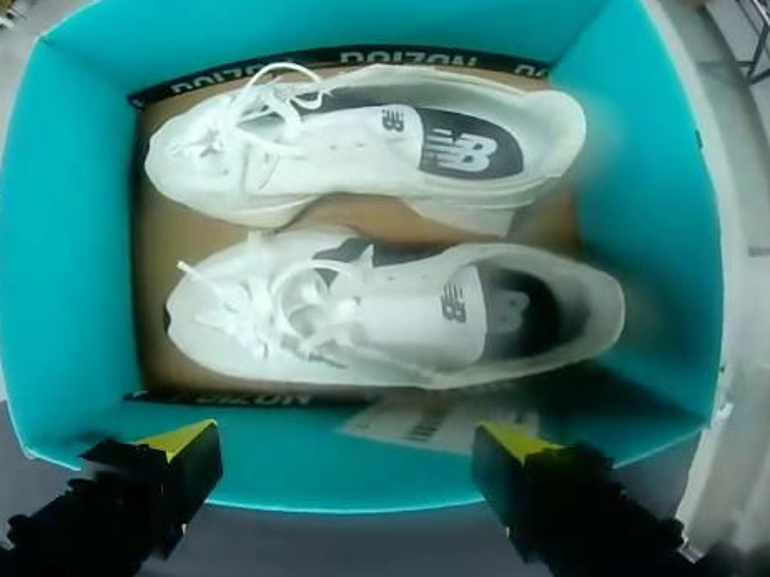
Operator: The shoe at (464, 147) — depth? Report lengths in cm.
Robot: 21.0 cm from the camera.
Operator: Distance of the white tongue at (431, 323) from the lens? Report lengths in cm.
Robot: Maybe 17.5 cm.
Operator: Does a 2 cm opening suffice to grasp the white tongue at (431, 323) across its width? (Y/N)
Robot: N
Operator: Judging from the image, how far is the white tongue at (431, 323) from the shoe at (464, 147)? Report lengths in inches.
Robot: Best guess: 4.9 in.
